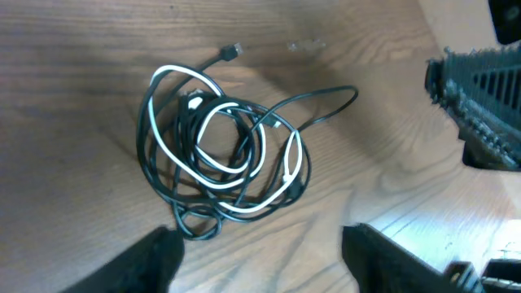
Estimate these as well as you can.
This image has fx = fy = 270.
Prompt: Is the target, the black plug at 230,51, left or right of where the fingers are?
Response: Left.

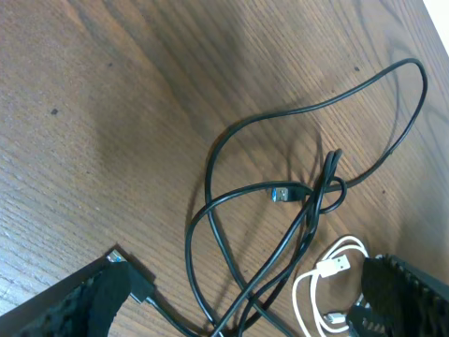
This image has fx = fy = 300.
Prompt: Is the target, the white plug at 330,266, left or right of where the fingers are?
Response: Right.

